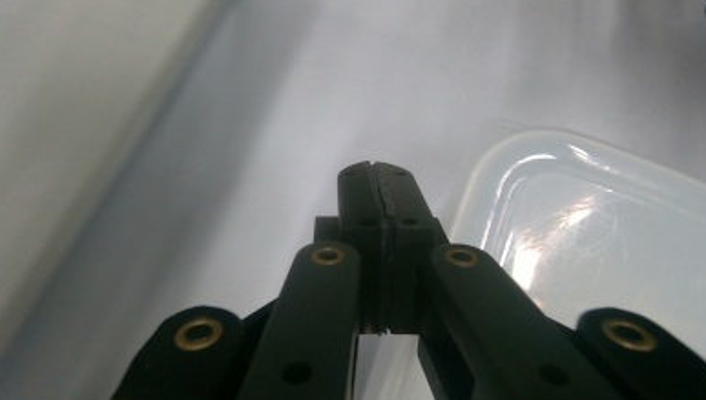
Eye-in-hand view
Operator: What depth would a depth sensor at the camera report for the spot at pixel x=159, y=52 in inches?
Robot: Around 6.7 inches
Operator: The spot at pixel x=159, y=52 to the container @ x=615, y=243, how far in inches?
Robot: Around 8.7 inches
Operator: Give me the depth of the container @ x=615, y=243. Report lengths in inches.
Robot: Around 7.1 inches
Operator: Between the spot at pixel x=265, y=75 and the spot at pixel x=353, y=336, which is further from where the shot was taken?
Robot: The spot at pixel x=265, y=75
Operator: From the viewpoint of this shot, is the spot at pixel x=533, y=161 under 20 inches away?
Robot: Yes
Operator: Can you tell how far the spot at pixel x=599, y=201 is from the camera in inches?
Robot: Around 7.4 inches
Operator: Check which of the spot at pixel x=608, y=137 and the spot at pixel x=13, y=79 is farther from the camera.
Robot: The spot at pixel x=608, y=137
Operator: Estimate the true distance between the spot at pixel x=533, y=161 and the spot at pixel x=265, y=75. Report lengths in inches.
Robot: Around 5.3 inches
